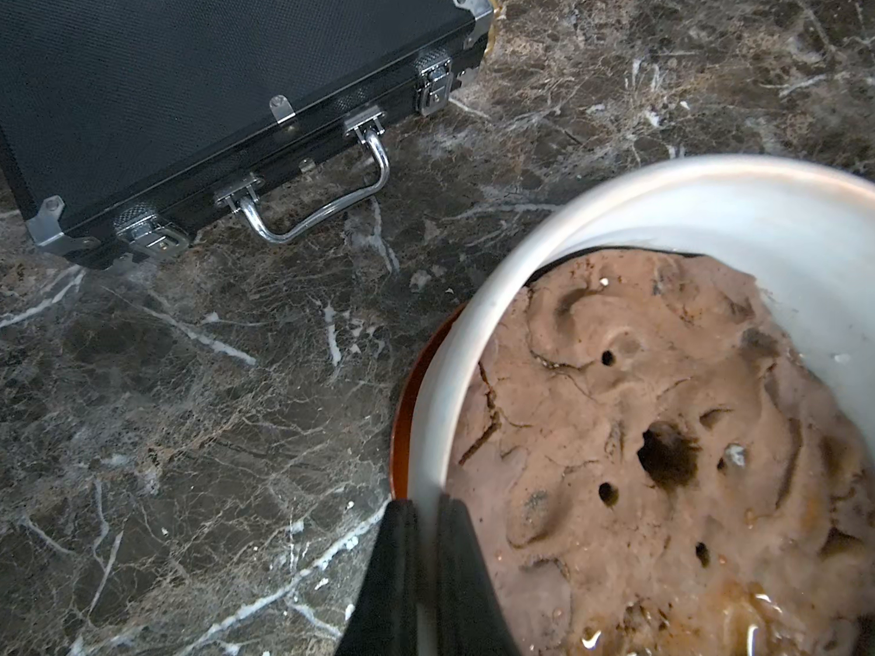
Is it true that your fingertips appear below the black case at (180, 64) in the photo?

yes

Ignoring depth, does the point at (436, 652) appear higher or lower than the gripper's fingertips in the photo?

lower

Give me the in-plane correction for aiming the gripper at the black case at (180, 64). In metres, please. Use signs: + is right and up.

(-0.145, 0.097)

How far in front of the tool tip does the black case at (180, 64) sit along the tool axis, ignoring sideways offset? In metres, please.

0.202

